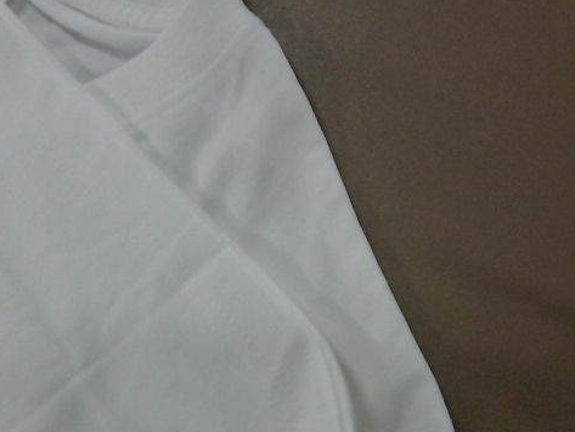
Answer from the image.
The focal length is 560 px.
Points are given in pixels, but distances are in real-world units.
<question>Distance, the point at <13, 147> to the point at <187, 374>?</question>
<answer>10.4 centimeters</answer>
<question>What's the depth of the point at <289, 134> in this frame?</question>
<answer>17.8 centimeters</answer>
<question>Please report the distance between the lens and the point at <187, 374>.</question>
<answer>17.0 centimeters</answer>
